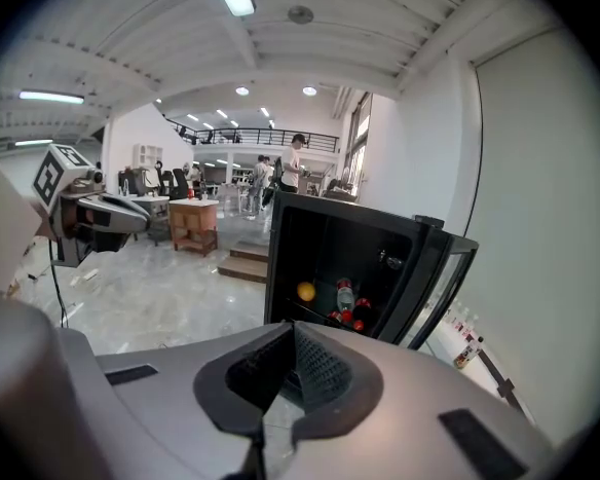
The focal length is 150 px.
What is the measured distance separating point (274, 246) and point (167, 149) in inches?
264.10

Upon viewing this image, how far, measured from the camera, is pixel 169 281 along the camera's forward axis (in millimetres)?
1479

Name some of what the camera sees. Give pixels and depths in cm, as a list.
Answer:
- orange fruit (306, 290): 56.3 cm

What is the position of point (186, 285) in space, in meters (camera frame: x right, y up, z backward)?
(-1.307, -0.518, -1.499)

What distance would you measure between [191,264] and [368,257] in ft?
7.41

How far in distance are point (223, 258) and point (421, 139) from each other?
9.889 feet

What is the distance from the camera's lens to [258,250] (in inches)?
94.56

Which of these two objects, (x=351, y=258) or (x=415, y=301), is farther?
(x=351, y=258)

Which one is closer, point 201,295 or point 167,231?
point 201,295

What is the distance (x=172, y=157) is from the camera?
4.36 meters

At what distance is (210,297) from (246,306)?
1.340 feet

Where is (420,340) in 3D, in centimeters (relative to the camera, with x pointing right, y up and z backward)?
(49.7, -40.3, -47.4)

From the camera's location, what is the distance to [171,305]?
1.17 metres

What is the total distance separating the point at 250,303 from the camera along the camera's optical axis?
147.7 cm

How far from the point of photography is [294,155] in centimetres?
238.1

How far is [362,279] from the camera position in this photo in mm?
650

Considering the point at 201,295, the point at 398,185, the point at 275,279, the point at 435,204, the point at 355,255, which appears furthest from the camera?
the point at 398,185

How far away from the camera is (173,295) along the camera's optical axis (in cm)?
129.4
